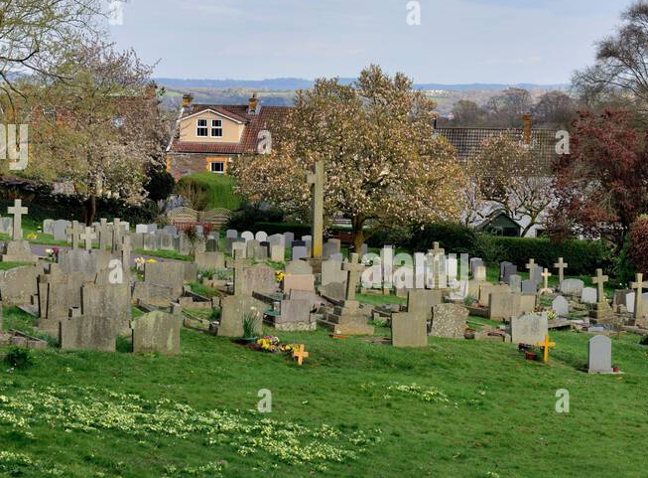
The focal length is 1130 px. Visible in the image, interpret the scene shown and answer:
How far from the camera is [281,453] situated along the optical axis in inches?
570

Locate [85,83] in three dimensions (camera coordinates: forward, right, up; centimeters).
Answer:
(3567, -722, 469)

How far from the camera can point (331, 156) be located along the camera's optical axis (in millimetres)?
46784

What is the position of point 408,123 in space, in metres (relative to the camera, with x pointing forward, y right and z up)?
(48.08, 3.58, 4.84)

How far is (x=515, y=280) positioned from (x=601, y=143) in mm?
16997

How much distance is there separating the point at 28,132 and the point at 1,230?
6.09m

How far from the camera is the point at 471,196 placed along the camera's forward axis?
59.5 metres

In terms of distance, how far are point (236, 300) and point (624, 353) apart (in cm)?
901

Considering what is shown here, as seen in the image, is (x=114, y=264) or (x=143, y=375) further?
(x=114, y=264)

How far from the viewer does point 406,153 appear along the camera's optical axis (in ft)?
152

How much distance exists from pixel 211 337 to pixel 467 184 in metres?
33.4

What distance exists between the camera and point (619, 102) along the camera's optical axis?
62227 millimetres

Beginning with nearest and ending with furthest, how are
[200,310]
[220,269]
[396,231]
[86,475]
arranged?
[86,475]
[200,310]
[220,269]
[396,231]

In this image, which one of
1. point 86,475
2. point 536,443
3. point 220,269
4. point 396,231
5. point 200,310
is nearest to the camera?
point 86,475

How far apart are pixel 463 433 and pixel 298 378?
12.7 ft

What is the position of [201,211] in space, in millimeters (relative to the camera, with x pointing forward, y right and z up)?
(65533, -6909, 1547)

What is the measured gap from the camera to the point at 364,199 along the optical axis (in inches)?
1812

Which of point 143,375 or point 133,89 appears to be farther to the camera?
point 133,89

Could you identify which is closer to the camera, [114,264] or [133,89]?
[114,264]

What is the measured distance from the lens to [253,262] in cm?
3308

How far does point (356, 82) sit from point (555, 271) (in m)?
12.2

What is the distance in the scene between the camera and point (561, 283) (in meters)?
34.9

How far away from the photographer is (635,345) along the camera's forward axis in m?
26.3
